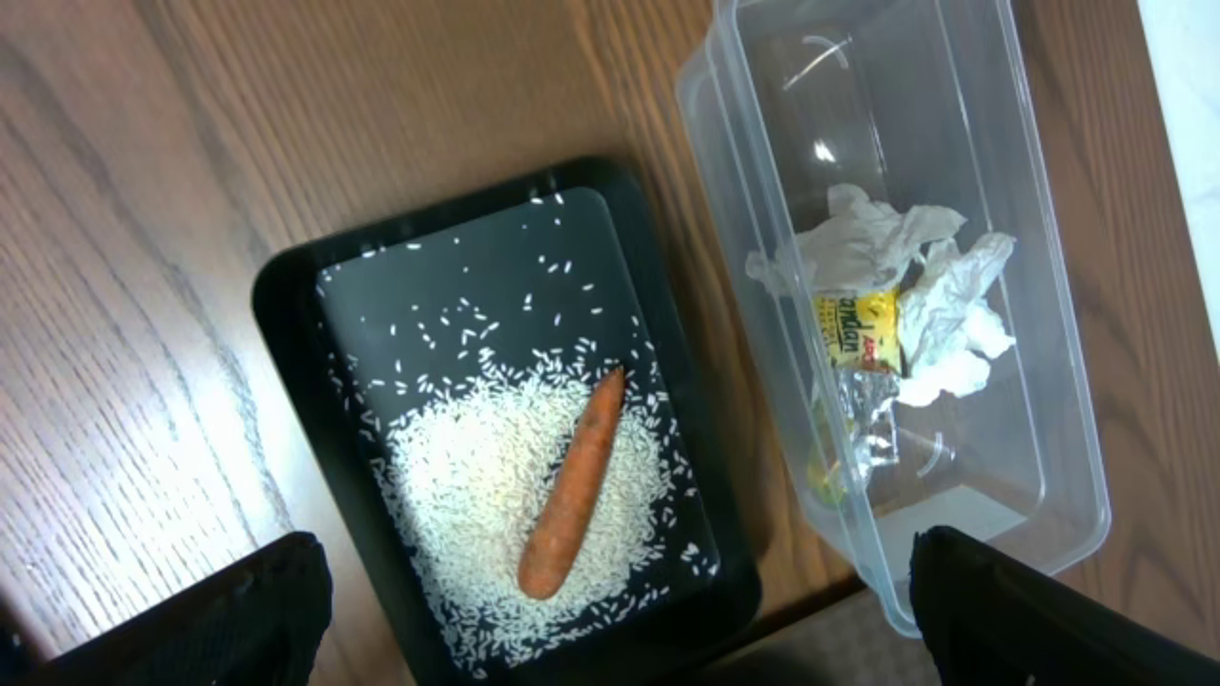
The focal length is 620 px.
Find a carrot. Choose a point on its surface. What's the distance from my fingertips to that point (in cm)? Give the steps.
Where the fingertips would meet: pixel (607, 563), depth: about 9.5 cm
Carrot: pixel (557, 536), depth: about 32.6 cm
Ahead = object depth - fingertip depth = 32.6 - 9.5 = 23.1 cm
Right of the fingertips: about -2.9 cm
Down from the fingertips: about 6.7 cm
Straight-line distance = sqrt(ahead^2 + right^2 + down^2) = sqrt(23.1^2 + (-2.9)^2 + 6.7^2) = 24.2 cm
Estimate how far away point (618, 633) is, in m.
0.368
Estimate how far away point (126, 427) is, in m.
0.304
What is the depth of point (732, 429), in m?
0.371
